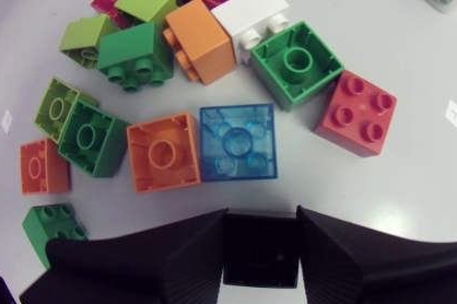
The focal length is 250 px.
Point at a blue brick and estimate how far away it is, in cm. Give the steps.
Pixel: (237, 128)
Edge pixels: (200, 144), (274, 141)
Apparent span = √((274 - 200)² + (144 - 141)²) = 74 px
True span ≈ 3.1 cm
Distance from the camera = focal length · true span / apparent span = 250 · 3.1 / 74 = 10.5 cm
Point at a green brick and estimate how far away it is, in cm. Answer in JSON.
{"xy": [94, 140], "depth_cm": 10.2}
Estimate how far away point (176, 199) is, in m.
0.12
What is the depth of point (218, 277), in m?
0.09
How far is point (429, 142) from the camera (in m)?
0.13
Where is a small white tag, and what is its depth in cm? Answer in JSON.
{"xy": [454, 112], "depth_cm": 13.0}
